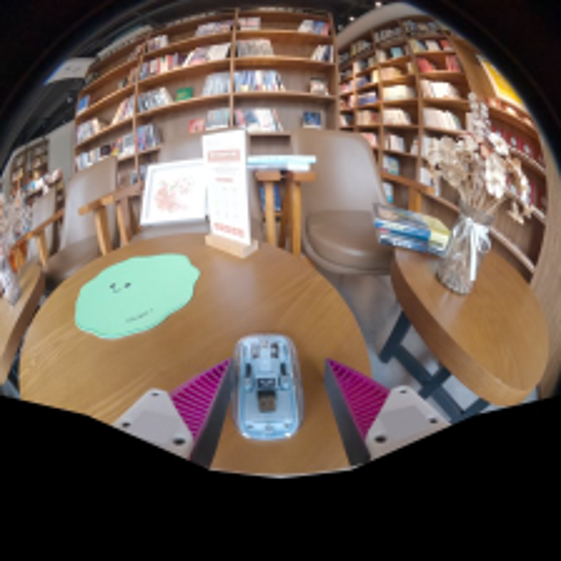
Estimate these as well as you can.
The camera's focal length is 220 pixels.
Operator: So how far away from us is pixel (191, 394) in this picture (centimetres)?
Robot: 10.3cm
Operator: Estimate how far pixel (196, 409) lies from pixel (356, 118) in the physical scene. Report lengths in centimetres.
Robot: 391.8cm
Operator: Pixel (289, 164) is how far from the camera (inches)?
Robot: 24.3in
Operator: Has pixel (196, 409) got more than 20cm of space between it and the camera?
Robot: No
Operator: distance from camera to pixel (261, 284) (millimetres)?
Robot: 319mm
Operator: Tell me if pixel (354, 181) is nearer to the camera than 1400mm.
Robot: Yes
